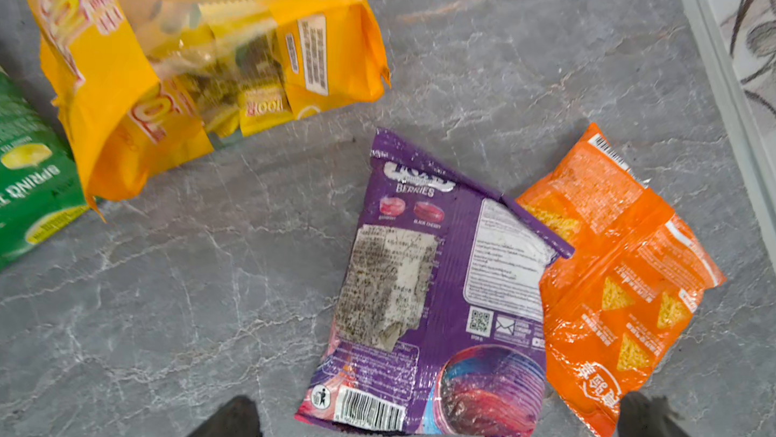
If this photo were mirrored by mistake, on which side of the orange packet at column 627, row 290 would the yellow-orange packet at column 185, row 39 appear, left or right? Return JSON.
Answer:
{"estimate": "right"}
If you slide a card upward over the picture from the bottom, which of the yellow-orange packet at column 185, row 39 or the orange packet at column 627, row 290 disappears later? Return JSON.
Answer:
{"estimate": "the yellow-orange packet"}
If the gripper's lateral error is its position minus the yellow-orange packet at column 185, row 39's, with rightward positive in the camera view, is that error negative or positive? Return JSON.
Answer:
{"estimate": "positive"}
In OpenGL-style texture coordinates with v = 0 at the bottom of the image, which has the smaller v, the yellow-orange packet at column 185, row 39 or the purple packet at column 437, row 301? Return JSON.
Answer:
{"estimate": "the purple packet"}
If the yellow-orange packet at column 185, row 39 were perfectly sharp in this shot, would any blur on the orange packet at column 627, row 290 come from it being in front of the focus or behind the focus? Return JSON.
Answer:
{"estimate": "behind the focus"}
